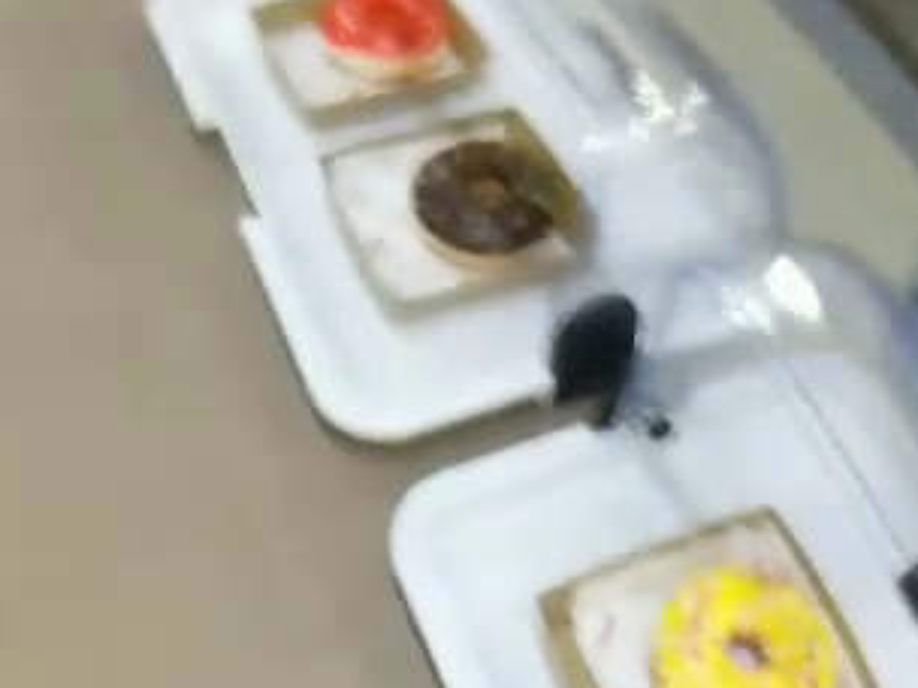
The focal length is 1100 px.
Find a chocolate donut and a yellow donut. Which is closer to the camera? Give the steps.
Chocolate donut: pixel (487, 197), depth ≈ 65.5 cm
Yellow donut: pixel (744, 650), depth ≈ 50.1 cm
Depths: 50.1 < 65.5
Answer: yellow donut
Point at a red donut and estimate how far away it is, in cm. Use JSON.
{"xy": [388, 31], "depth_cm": 73.3}
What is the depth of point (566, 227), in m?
0.65
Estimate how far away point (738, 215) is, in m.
0.46
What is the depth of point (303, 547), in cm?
58.1
